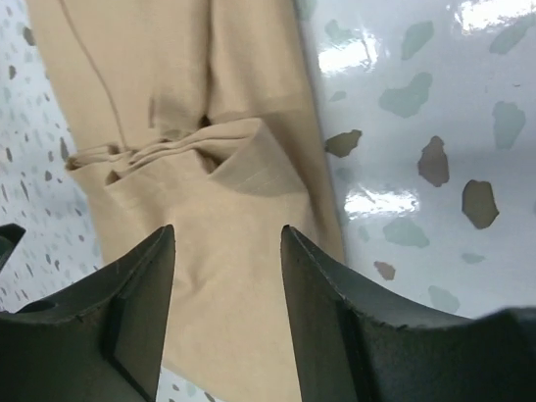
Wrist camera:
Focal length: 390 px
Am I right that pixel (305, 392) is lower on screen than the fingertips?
Yes.
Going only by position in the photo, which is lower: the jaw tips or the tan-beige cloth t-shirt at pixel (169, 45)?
The jaw tips.
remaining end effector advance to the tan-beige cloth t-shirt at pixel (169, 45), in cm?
Approximately 10.8 cm.
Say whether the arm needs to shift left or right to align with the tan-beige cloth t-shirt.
Left.
